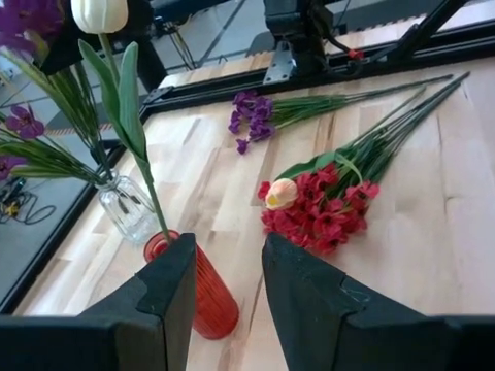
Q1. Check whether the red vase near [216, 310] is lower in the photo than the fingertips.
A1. yes

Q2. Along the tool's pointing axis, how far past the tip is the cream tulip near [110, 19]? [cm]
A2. 11 centimeters

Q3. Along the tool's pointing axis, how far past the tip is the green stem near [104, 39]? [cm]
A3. 12 centimeters

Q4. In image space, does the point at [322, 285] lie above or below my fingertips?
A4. below

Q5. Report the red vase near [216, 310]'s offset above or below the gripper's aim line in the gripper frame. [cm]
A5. down by 16 centimeters

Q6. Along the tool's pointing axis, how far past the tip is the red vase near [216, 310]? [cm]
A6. 16 centimeters

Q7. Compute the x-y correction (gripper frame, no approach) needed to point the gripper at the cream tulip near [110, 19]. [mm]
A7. left by 61 millimeters / up by 81 millimeters

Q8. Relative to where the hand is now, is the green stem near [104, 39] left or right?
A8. left

